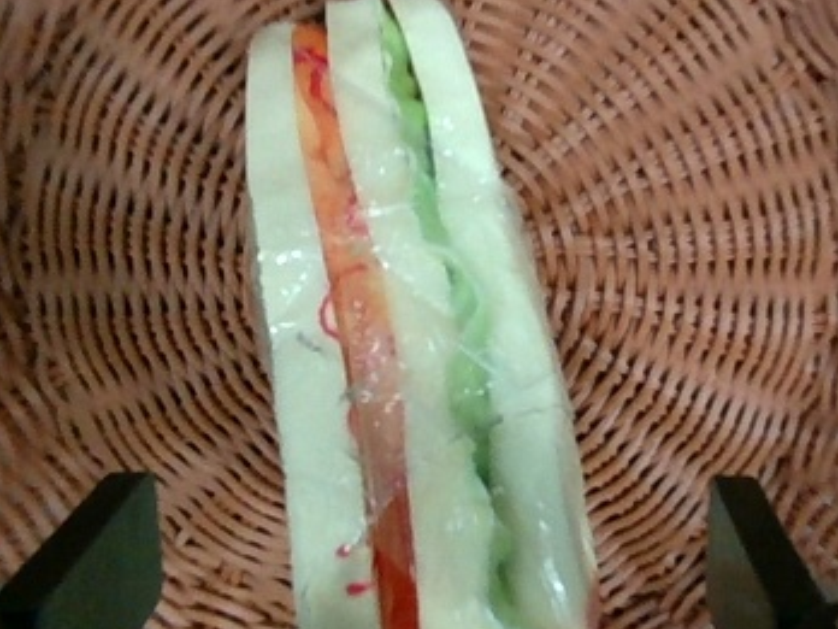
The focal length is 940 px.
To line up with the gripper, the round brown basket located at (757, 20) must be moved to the left in this image.
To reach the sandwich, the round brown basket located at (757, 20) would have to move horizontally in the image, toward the left.
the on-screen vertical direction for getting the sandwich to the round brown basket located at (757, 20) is up
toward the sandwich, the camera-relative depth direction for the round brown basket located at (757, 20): closer
